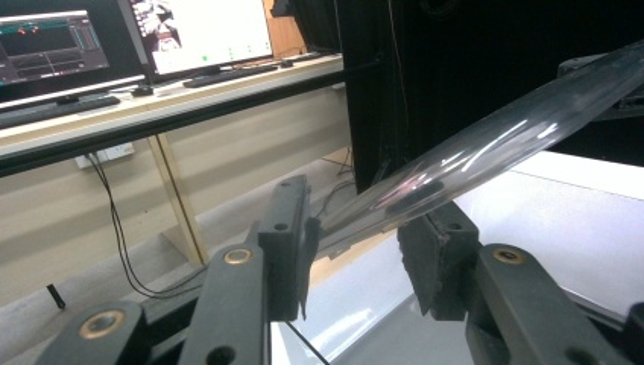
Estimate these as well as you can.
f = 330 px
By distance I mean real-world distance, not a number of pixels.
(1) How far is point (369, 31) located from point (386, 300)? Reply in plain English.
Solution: I get 4.0 feet.
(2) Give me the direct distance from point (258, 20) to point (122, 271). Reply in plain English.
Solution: Roughly 4.5 feet.
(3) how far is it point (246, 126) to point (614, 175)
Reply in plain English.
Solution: Roughly 4.2 feet in a straight line.
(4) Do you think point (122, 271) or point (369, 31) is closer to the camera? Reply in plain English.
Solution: Point (369, 31), I think.
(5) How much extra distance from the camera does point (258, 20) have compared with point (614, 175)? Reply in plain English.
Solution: Point (258, 20) is farther by 4.0 feet.
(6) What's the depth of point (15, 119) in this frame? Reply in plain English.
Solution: It's 3.7 feet away.
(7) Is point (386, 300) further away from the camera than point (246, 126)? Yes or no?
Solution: no
